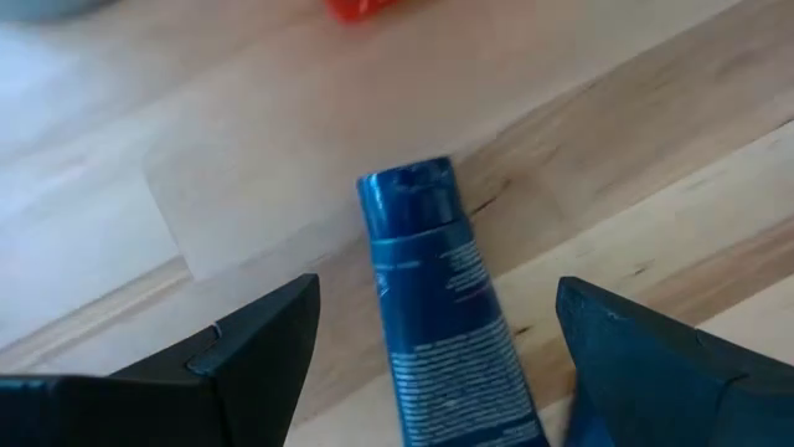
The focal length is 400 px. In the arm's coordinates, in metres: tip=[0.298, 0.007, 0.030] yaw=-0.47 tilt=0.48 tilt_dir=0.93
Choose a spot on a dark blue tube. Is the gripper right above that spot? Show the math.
Dark blue tube: pixel (437, 309)
Going straight down, the gripper lands at: (435, 297)
Error right in the picture ≈ 0.001 m
Error up in the picture ≈ -0.004 m
Picture right, in the arm's axes = (cos(yaw), sin(yaw)) = (cos(-0.47), sin(-0.47)) = (0.892, -0.453)
Picture up, in the arm's axes = (-sin(yaw), cos(yaw)) = (0.453, 0.892)
Move = error right × picture right + error up × picture up = 0.001 × (0.892, -0.453) + (-0.004) × (0.453, 0.892) = (-0.001, -0.004) m
Goal = tip + move = (0.298, 0.007) + (-0.001, -0.004) = (0.297, 0.003) m
Length of the move = √((-0.001)² + (-0.004)²) = 0.004 m
Lined up (within 0.02 m)? 0.004 < 0.02, so yes
